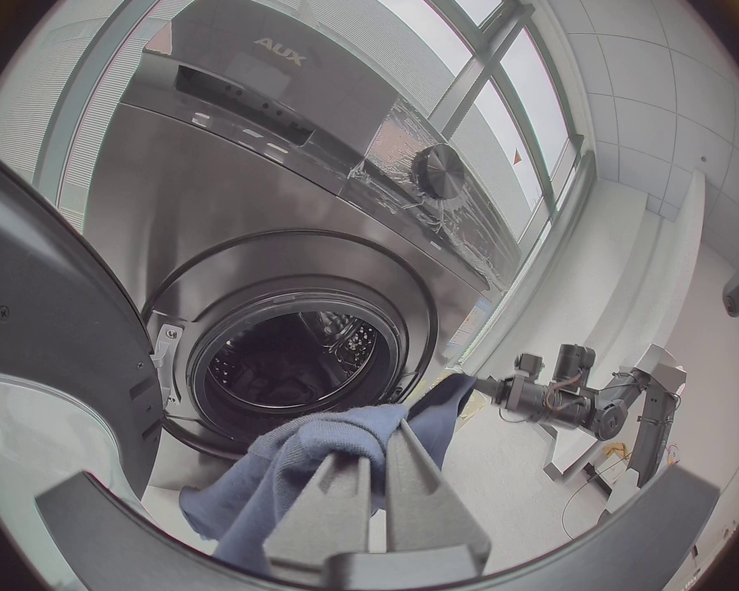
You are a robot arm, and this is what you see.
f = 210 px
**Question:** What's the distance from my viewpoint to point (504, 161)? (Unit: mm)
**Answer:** 1214 mm

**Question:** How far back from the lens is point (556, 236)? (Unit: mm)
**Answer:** 1677 mm

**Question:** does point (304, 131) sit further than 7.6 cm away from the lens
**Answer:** Yes

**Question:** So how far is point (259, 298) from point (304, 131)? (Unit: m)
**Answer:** 0.161 m

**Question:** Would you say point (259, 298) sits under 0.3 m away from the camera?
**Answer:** Yes

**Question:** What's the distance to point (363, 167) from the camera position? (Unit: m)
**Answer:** 0.177 m

